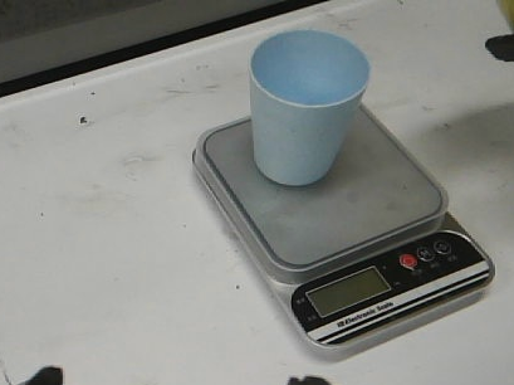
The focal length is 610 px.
Q: After the wrist spins the camera 180 degrees about its viewing axis, where does the scale located at (360, 251) appear, left or right?
A: left
Q: Which way should the gripper drift, right or left, to bump into the scale located at (360, 251)?
A: right
